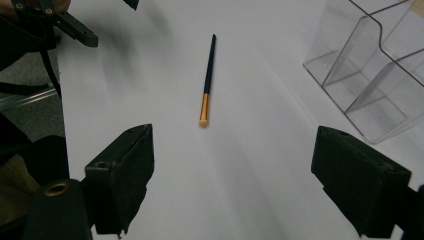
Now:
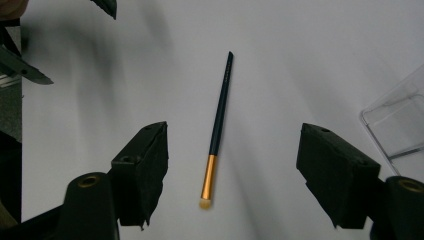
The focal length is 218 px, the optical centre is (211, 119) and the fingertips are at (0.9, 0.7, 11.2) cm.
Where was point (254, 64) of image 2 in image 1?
[231, 42]
